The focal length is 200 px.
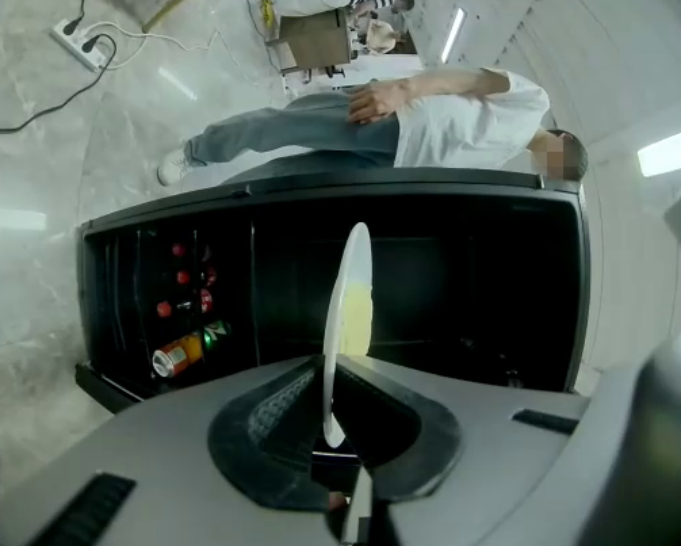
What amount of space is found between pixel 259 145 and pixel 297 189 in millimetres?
438

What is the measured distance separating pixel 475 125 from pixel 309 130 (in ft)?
1.454

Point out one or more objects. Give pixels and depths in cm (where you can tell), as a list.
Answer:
- plate (349, 323)
- fridge (437, 282): 51.6 cm

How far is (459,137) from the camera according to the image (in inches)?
16.61

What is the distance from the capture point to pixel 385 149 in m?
0.451

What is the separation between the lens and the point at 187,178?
2.011ft

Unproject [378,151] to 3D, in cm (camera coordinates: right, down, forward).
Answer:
(9.9, -30.5, 46.2)

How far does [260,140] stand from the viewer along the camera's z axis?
0.503 metres

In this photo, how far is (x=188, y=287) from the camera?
408mm

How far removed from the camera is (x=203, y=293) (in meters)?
0.418

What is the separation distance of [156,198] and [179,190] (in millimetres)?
100

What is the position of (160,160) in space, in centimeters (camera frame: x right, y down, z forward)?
(-63.2, -39.0, 50.6)

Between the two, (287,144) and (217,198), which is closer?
(217,198)

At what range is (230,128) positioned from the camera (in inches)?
20.24

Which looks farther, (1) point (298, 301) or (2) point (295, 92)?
(2) point (295, 92)

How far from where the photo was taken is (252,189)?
23.5 cm

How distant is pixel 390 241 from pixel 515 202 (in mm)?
316

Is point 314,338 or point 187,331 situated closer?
point 187,331
